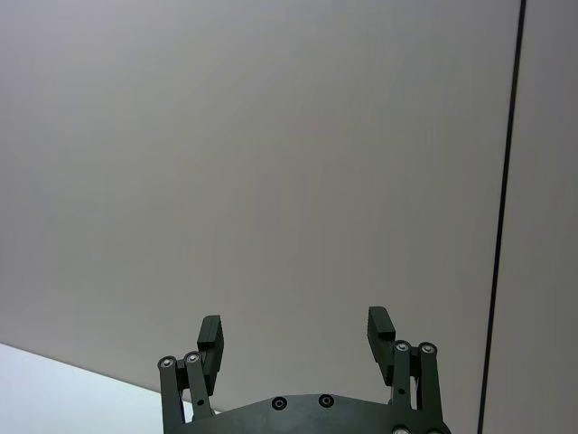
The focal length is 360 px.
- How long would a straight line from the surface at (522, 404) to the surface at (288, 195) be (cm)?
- 29.7 cm
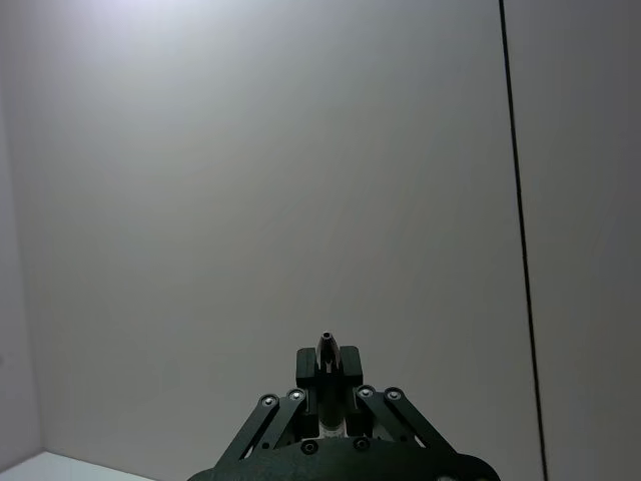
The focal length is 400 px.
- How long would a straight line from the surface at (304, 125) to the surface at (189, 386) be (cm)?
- 46.4 cm
